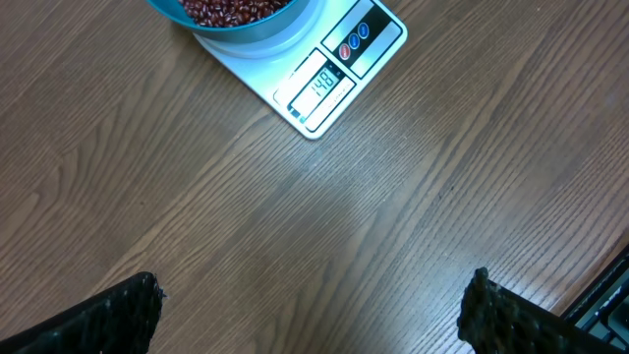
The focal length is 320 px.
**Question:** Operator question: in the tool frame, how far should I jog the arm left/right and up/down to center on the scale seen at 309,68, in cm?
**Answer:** Left: 0.7 cm, up: 3.0 cm.

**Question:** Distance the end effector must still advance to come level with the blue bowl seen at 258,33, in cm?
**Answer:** 23.3 cm.

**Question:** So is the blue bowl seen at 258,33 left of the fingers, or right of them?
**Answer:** Left.

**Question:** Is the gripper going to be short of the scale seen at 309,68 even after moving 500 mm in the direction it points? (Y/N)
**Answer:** N.

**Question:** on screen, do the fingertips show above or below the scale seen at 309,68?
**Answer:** Below.

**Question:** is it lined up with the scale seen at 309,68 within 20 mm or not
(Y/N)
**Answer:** N.

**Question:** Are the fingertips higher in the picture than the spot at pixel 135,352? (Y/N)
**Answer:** Y.

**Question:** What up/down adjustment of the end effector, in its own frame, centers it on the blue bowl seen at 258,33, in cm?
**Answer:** Up: 6.3 cm.

